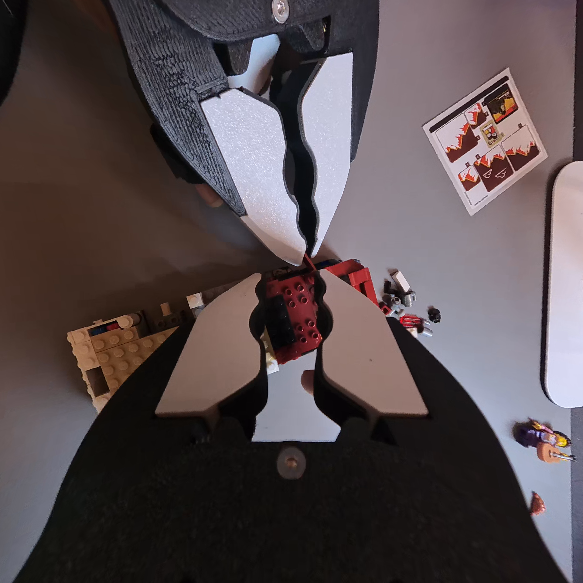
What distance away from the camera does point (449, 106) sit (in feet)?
0.650

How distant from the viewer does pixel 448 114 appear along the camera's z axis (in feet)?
0.651

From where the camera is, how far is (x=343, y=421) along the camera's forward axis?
0.237 ft

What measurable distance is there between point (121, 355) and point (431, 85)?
295mm

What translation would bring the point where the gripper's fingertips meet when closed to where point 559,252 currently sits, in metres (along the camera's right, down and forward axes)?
(0.242, -0.027, 0.076)

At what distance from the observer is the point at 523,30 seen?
0.208m

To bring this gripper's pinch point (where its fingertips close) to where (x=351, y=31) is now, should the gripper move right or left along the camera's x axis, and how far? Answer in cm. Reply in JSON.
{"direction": "right", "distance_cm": 2.2}

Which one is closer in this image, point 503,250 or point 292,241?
point 292,241

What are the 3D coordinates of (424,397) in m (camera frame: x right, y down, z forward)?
(0.036, 0.029, 0.066)

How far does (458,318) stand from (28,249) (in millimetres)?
313

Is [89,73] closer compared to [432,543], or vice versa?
[432,543]

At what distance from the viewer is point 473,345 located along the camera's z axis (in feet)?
0.697

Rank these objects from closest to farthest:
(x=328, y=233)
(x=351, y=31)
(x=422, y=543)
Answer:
(x=422, y=543)
(x=351, y=31)
(x=328, y=233)

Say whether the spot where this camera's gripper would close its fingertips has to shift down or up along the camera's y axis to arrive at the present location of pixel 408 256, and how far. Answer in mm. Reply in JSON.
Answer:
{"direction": "up", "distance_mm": 20}

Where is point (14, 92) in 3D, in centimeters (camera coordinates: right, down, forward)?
(-16.3, -11.7, 14.4)

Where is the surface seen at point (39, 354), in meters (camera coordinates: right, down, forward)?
(-0.157, 0.039, 0.152)

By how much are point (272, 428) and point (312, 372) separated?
0.052 metres

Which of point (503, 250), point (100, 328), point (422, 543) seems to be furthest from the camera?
point (503, 250)

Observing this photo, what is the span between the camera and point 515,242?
216 millimetres

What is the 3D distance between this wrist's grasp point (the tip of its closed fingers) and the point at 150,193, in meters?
0.109

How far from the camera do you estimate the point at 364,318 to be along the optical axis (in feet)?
0.309

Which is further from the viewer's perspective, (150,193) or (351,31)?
(150,193)

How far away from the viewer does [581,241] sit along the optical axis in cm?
22.4

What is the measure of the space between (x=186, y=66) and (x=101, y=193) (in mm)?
123

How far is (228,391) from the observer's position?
2.66 inches

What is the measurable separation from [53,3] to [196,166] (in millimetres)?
178

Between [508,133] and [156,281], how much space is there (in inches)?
12.14
